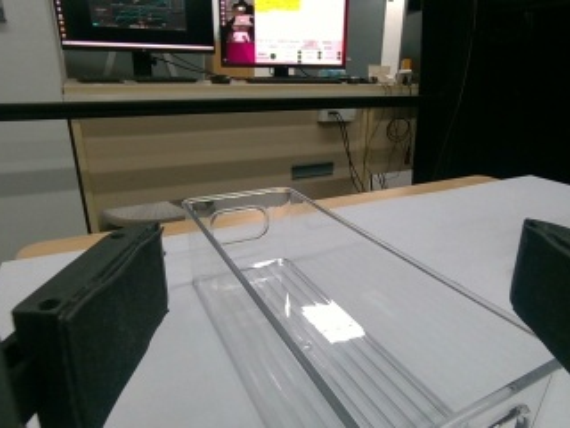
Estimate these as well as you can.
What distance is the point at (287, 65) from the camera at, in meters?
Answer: 1.889 m
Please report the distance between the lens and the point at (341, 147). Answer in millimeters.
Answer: 1763 mm
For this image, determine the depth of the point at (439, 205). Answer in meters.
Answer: 0.537 m
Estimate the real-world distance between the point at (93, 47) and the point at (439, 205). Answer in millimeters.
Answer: 1578 mm
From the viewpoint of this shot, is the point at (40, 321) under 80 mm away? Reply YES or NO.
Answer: YES
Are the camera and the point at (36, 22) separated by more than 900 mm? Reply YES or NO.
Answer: YES
